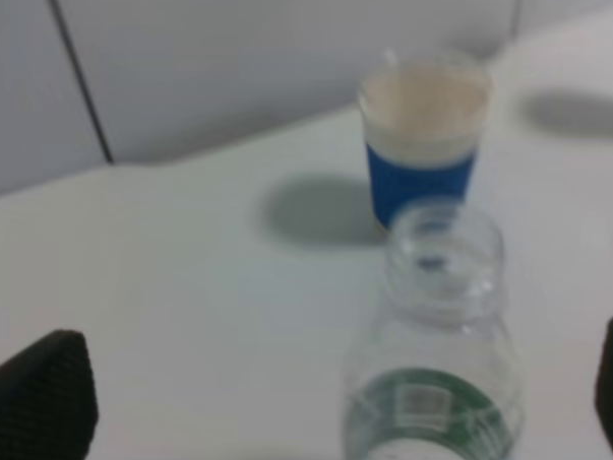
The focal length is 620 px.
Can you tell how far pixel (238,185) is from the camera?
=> 52 centimetres.
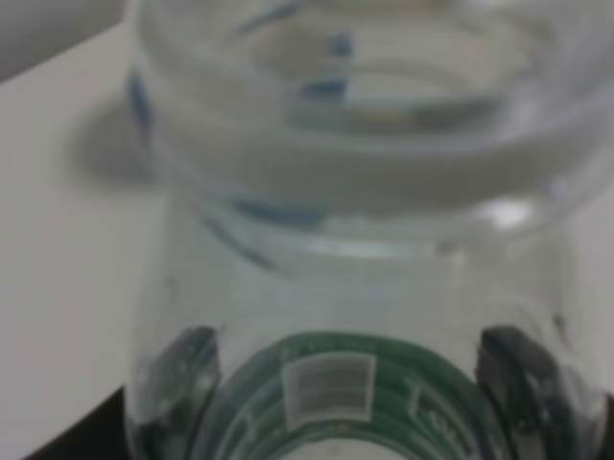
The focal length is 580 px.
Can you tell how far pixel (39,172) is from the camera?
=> 27 centimetres.
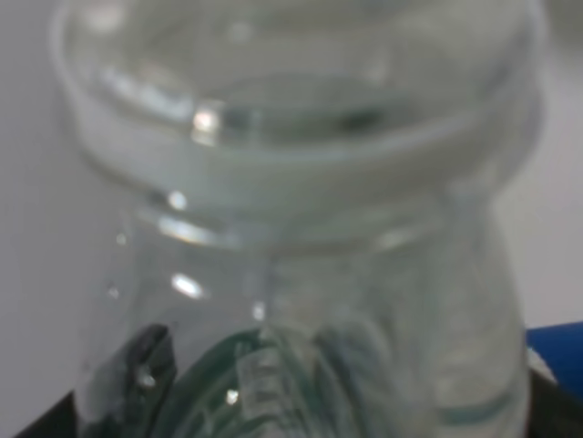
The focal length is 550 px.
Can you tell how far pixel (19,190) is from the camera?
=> 28 centimetres.
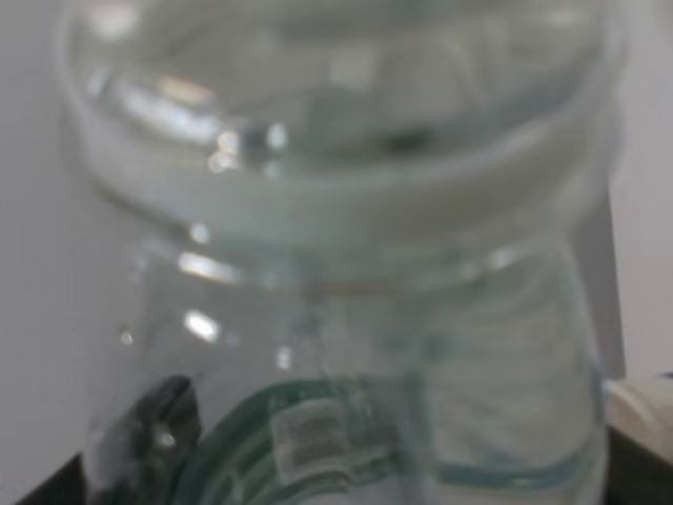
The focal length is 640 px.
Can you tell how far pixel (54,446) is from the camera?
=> 26 centimetres.
